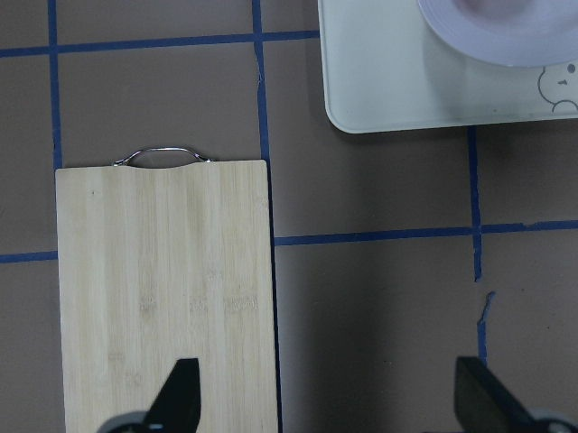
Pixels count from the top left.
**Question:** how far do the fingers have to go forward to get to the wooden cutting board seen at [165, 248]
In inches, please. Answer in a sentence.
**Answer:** Along the gripper's pointing direction, the wooden cutting board seen at [165, 248] lies ahead of the fingertips by 12 in.

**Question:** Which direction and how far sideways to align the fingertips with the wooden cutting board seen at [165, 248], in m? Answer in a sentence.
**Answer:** Measured sideways from the fingers, the position of the wooden cutting board seen at [165, 248] is 0.16 m left.

